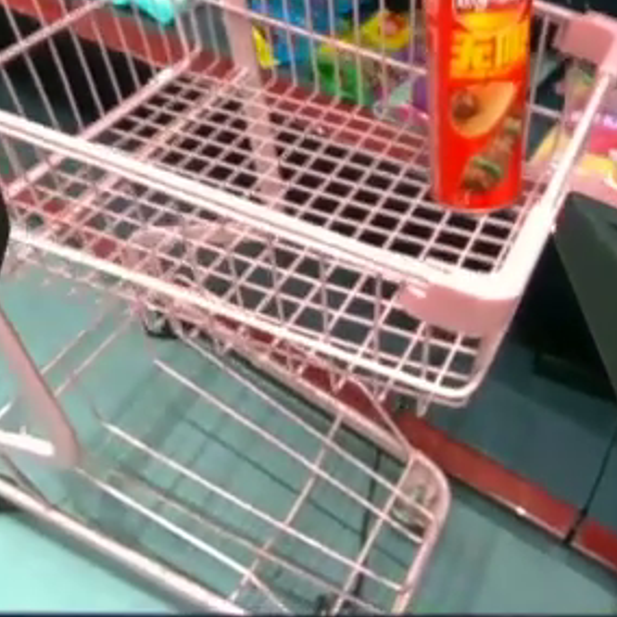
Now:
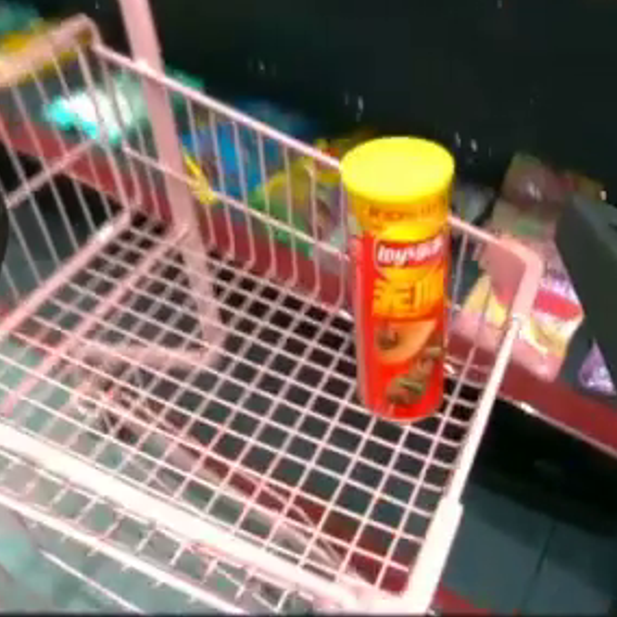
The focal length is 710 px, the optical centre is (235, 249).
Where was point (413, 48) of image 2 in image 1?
out of view
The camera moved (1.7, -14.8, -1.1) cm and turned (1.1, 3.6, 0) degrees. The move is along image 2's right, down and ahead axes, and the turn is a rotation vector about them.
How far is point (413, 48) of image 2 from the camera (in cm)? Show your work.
In image 1: out of view, so can't triangulate
Estimated depth ≈ 91.2 cm
